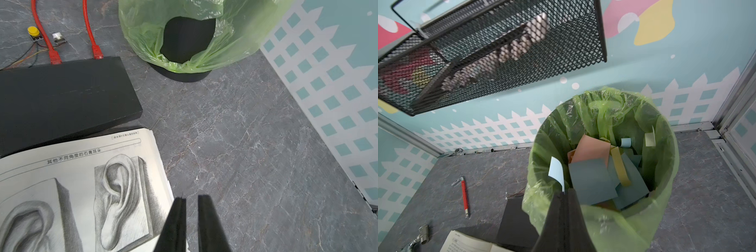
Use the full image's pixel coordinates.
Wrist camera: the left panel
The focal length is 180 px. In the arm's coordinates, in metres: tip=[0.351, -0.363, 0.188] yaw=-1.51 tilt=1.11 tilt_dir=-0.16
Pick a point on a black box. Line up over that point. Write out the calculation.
Black box: at (61, 99)
Going straight down, the gripper lands at: (135, 224)
Offset right in the picture ≈ -0.119 m
Offset up in the picture ≈ 0.126 m
Picture right, in the arm's axes = (cos(yaw), sin(yaw)) = (cos(-1.51), sin(-1.51)) = (0.061, -0.998)
Picture up, in the arm's axes = (-sin(yaw), cos(yaw)) = (0.998, 0.061)
Move = offset right * picture right + offset up * picture up = -0.119 * (0.061, -0.998) + 0.126 * (0.998, 0.061) = (0.118, 0.126) m
Target = tip + move = (0.351, -0.363) + (0.118, 0.126) = (0.469, -0.237) m
Distance to move = sqrt(0.118^2 + 0.126^2) = 0.173 m
Already lined up (within 0.02 m)? 0.173 >= 0.02, so no
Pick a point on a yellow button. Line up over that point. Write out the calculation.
Yellow button: at (32, 31)
Going straight down, the gripper lands at: (135, 224)
Offset right in the picture ≈ -0.188 m
Offset up in the picture ≈ 0.224 m
Picture right, in the arm's axes = (cos(yaw), sin(yaw)) = (cos(-1.51), sin(-1.51)) = (0.061, -0.998)
Picture up, in the arm's axes = (-sin(yaw), cos(yaw)) = (0.998, 0.061)
Move = offset right * picture right + offset up * picture up = -0.188 * (0.061, -0.998) + 0.224 * (0.998, 0.061) = (0.212, 0.201) m
Target = tip + move = (0.351, -0.363) + (0.212, 0.201) = (0.563, -0.162) m
Distance to move = sqrt(0.212^2 + 0.201^2) = 0.292 m
Already lined up (within 0.02 m)? 0.292 >= 0.02, so no
